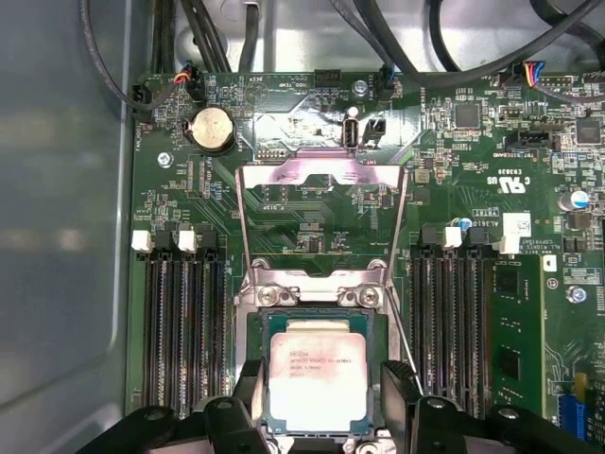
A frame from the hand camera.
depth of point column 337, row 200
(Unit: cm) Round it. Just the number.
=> 18
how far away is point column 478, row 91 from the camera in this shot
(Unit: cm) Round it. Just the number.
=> 18
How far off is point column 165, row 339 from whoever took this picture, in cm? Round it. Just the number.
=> 17
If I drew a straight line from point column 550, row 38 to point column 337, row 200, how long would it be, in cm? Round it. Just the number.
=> 12
